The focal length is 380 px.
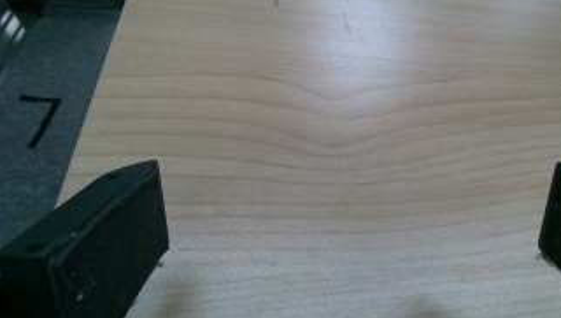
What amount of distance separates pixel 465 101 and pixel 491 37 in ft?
0.185

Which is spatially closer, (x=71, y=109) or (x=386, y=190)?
(x=386, y=190)

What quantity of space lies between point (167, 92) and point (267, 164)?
0.170 ft

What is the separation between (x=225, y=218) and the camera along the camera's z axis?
123 millimetres

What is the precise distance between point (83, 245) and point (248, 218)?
0.205ft

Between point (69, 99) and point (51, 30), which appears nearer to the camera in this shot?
point (69, 99)

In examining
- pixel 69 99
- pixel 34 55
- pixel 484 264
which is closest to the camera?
pixel 484 264

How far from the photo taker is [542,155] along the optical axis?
0.479 ft

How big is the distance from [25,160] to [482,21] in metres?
1.193

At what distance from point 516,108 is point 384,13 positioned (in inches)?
3.24

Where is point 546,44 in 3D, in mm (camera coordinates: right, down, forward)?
(142, -61, 192)

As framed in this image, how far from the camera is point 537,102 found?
0.164 meters

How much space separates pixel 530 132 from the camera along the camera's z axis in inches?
6.02

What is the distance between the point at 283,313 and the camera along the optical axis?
0.106 meters

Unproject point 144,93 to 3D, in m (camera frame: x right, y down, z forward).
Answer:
(-0.052, -0.025, 0.154)

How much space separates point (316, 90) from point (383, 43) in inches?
1.96

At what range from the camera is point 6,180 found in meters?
1.047

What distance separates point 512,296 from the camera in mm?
111

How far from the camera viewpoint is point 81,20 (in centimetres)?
146.5

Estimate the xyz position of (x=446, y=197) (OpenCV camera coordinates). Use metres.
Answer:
(0.059, 0.014, 0.131)

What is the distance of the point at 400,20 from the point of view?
195 mm

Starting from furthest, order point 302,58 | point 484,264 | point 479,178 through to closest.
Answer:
1. point 302,58
2. point 479,178
3. point 484,264

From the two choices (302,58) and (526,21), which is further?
(526,21)
